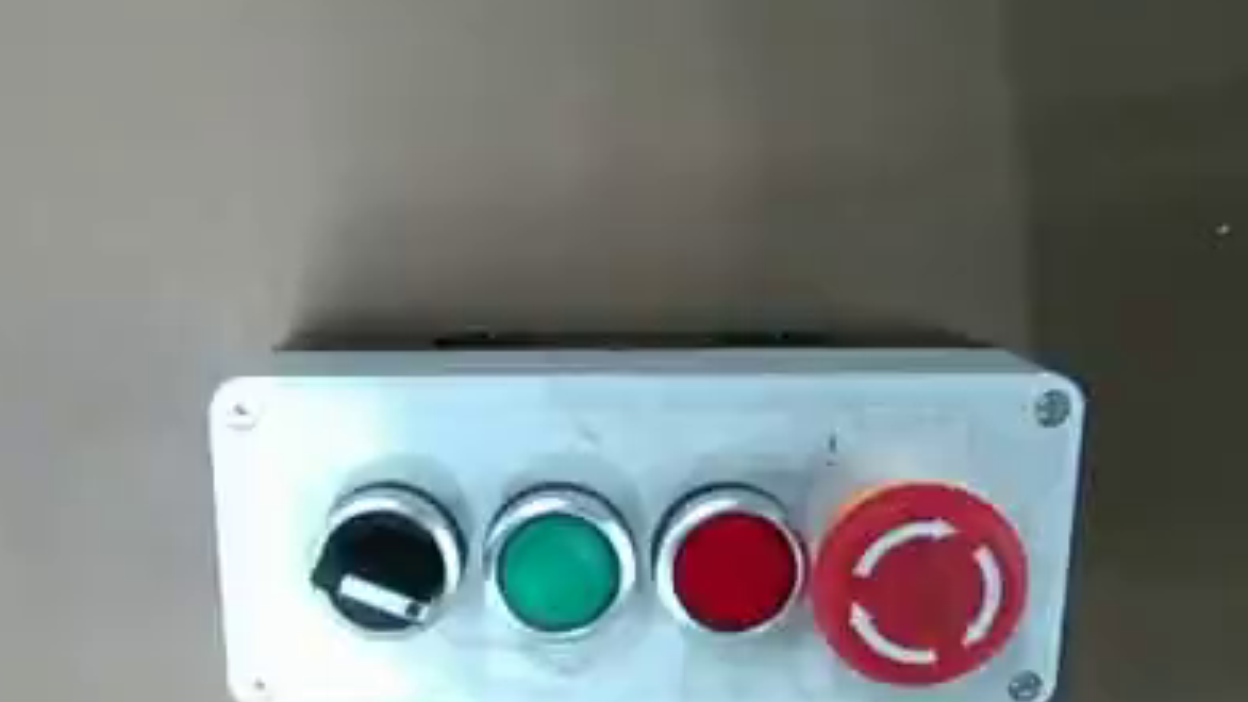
### Suppose the green button seen at column 560, row 566 is moved to where the big red stop button seen at column 924, row 563 now sits. Which way does it go in the image, right or left?
Right

### Suppose the frame gets spun around a half turn. Would the green button seen at column 560, row 566 then be to the right or left of the big red stop button seen at column 924, row 563?
Right

